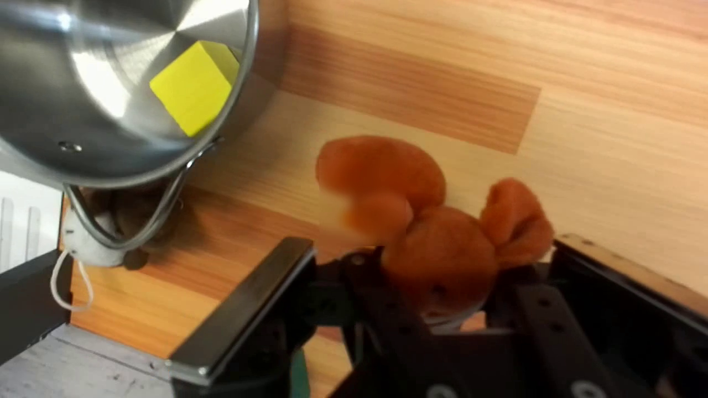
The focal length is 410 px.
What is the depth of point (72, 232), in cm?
19.6
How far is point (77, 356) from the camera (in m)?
0.239
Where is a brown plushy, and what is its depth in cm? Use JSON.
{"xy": [443, 248], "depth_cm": 11.9}
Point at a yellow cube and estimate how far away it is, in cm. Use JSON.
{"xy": [193, 89], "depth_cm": 18.3}
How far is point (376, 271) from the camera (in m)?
0.122
